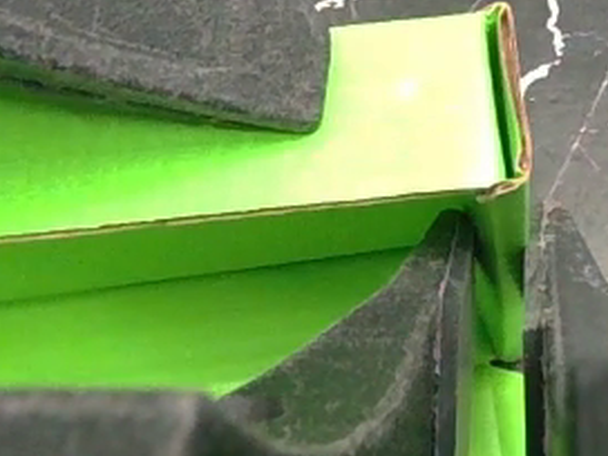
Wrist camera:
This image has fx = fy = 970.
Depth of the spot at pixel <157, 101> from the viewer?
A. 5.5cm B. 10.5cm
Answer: B
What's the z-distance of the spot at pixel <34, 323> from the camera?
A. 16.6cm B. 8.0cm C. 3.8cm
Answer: A
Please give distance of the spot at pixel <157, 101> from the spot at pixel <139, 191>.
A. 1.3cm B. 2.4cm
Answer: A
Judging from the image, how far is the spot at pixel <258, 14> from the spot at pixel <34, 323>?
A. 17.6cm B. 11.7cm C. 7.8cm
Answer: C
